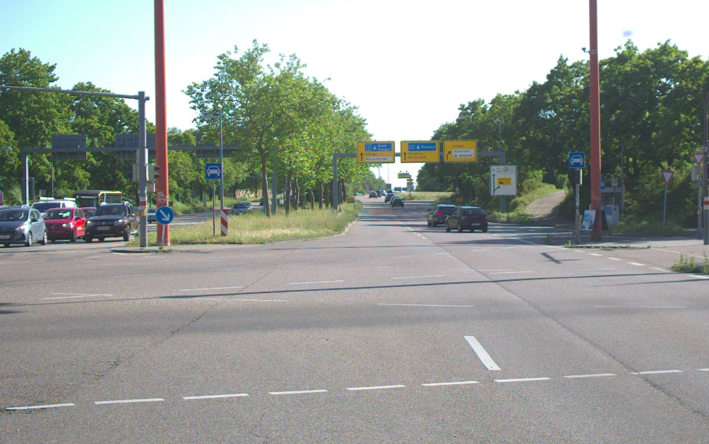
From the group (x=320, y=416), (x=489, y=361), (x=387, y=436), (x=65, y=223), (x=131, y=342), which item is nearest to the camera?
(x=387, y=436)

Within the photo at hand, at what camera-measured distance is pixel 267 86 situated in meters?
79.8

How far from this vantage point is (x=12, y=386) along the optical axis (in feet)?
37.9

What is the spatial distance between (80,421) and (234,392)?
5.67 feet

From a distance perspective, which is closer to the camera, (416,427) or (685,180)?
(416,427)

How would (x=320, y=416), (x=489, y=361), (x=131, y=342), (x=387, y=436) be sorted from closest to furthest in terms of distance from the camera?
(x=387, y=436), (x=320, y=416), (x=489, y=361), (x=131, y=342)

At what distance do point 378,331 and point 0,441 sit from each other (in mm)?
7715

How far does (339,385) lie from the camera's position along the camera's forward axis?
11.6m

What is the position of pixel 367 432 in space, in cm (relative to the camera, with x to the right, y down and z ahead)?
(9, 144, 925)

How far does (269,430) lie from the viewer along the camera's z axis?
946 cm

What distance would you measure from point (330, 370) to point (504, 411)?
8.93 feet

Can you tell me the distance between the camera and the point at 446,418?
9824 mm

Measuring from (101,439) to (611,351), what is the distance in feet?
22.5

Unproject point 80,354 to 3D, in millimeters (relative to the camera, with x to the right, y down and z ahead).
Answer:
(-2834, 1355, 13873)

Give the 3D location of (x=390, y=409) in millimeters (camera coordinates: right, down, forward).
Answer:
(274, 1420, 10245)

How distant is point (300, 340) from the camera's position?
15.1m

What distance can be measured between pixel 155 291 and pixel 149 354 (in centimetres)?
949

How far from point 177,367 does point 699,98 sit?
62723mm

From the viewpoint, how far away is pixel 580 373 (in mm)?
12499

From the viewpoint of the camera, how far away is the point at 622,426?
9.62 meters

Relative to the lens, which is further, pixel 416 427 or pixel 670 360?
pixel 670 360

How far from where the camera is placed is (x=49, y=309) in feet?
63.1

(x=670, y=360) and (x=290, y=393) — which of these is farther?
(x=670, y=360)
